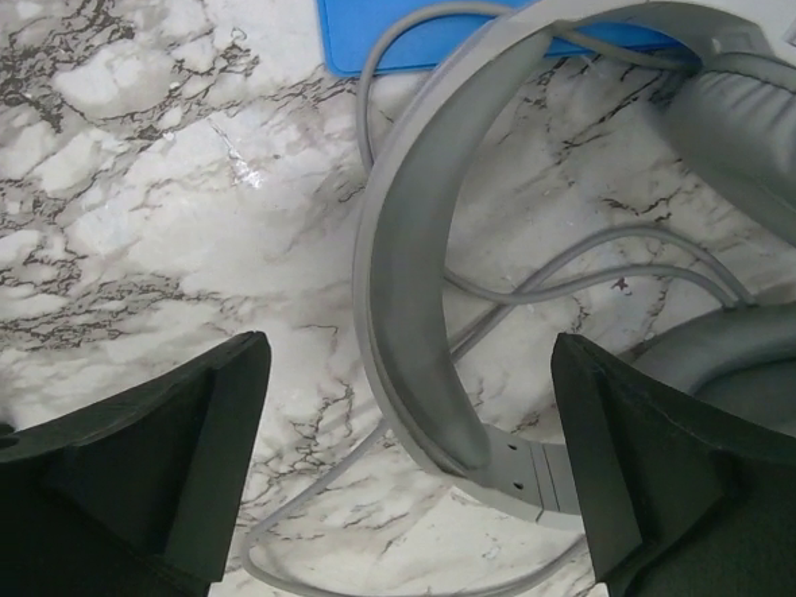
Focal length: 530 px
Advance the TCP 2 centimetres along its approach direction: would it remain short of the grey headphones at (x=764, y=124)? Return JSON.
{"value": true}

Does the grey headphones at (x=764, y=124) lie on the left-hand or right-hand side of the gripper? Return JSON.
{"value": "right"}

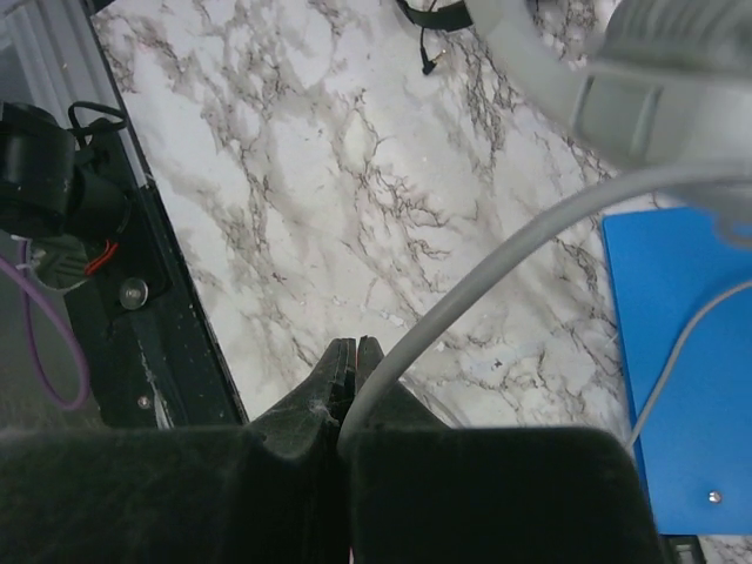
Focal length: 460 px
Advance the TCP 9.2 centimetres along its approach direction: would it remain short of the blue board at (x=670, y=263)? Return JSON.
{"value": true}

Does the blue board at (x=670, y=263) lie on the left-hand or right-hand side of the gripper? Return JSON.
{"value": "right"}

